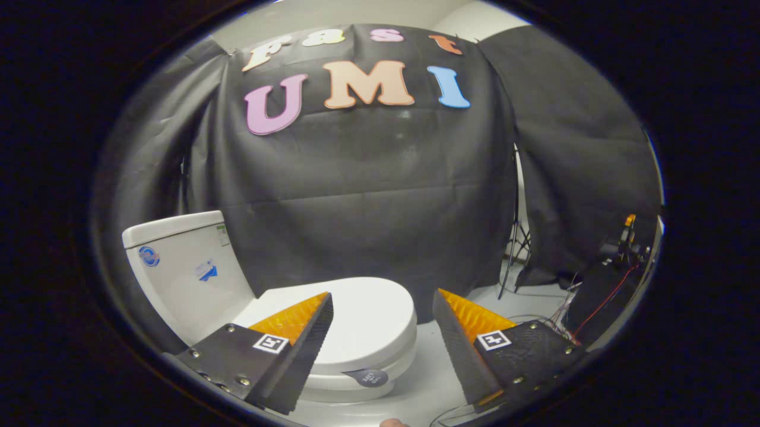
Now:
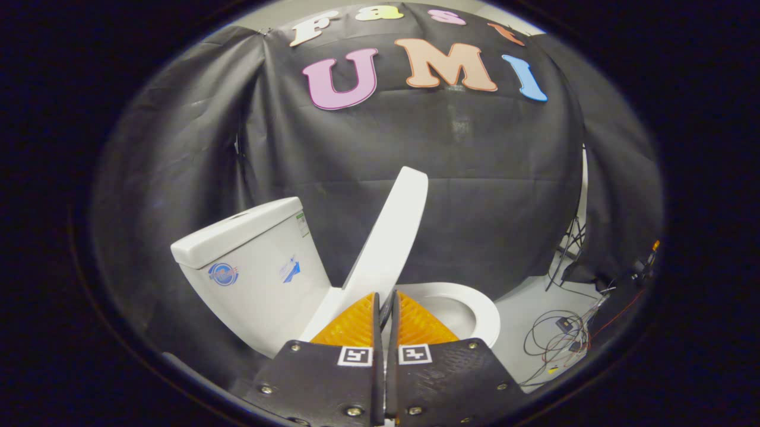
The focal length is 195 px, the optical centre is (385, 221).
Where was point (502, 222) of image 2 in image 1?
[420, 228]
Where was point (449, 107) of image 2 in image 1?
[364, 124]
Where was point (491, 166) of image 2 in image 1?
[405, 178]
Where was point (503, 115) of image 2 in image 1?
[419, 128]
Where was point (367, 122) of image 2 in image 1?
[290, 144]
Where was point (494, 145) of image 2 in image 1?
[408, 158]
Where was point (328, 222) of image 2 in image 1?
[259, 241]
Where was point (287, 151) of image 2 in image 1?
[221, 174]
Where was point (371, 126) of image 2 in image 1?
[294, 148]
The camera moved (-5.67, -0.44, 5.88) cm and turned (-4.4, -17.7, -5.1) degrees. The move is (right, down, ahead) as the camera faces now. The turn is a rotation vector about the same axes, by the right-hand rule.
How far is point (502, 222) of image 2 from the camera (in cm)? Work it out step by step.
Same point in image 1: (420, 228)
Lens distortion: too large to triangulate
Depth by eye ≈ 57.0 cm
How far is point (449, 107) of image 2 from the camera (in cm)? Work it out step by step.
Same point in image 1: (364, 124)
Lens distortion: too large to triangulate
Depth by eye ≈ 48.5 cm
